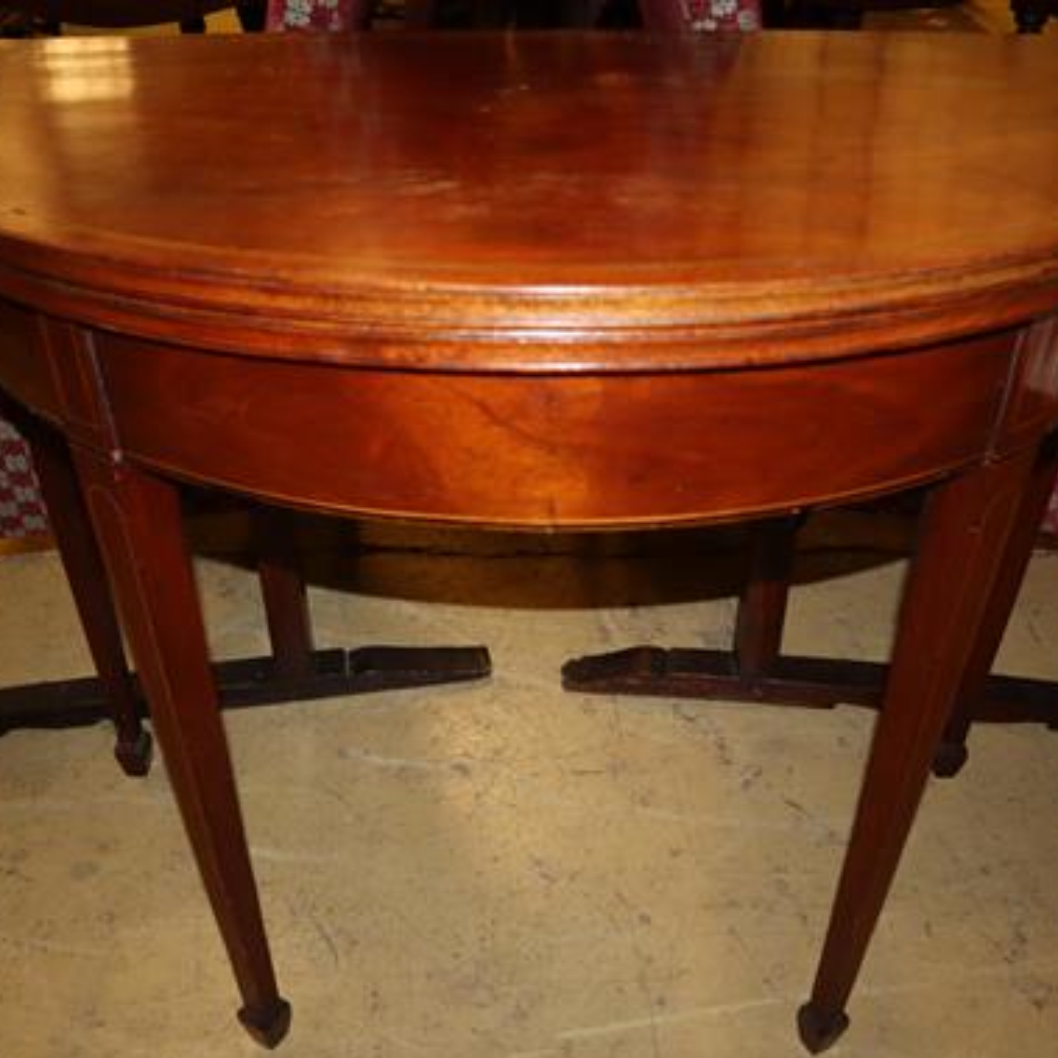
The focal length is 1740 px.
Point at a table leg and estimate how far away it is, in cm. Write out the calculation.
Position in the image: (914, 713)
Opposite edges: (813, 1048), (997, 462)
Size in the image = sqrt((997 - 813)^2 + (1048 - 462)^2) = 614 px
Actual size ≈ 46.4 cm
Distance from the camera = focal length * actual size / size in the image = 1740 * 46.4 / 614 = 131.5 cm
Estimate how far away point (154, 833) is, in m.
1.870
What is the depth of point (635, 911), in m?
1.764
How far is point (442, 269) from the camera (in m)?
1.035
